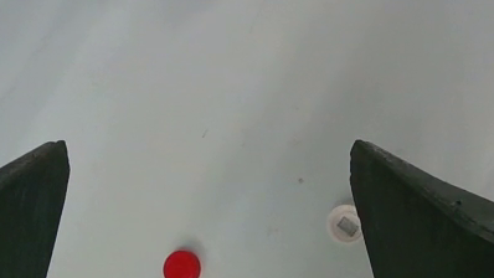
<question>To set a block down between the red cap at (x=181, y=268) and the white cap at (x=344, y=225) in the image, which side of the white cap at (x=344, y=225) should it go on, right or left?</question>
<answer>Left.</answer>
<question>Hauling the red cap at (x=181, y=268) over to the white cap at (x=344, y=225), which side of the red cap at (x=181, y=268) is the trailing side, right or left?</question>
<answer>Left.</answer>
